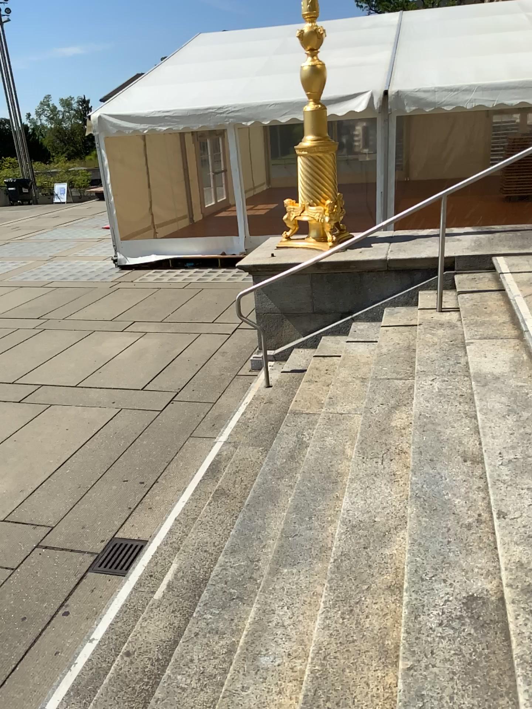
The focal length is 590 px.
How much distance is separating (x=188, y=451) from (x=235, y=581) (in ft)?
6.02

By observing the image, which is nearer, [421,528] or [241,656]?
[241,656]

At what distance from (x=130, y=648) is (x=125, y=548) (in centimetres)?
97

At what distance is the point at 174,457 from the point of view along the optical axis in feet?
14.7

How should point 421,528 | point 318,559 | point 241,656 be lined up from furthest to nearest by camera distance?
point 318,559 > point 421,528 > point 241,656

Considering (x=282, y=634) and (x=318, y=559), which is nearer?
(x=282, y=634)

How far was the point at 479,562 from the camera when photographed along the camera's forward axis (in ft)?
6.93

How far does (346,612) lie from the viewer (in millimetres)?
2148

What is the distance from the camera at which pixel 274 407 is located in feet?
15.5

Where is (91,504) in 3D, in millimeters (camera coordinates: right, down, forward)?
(-1200, 1090, 4074)

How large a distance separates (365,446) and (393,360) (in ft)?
4.18

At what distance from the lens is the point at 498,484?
2.37m

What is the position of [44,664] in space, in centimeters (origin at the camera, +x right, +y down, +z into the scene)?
(-105, 152, 281)

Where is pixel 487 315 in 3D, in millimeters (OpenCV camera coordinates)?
(1660, -231, 4383)

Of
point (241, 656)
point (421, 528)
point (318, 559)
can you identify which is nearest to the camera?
point (241, 656)

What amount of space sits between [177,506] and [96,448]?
1.32 metres

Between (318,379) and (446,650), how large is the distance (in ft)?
10.4

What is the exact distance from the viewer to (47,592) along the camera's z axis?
3.32 metres

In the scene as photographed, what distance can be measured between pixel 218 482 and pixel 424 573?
195 centimetres

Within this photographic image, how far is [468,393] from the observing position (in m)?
3.21

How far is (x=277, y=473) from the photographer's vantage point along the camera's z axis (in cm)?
361

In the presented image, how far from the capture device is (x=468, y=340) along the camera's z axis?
13.0 ft
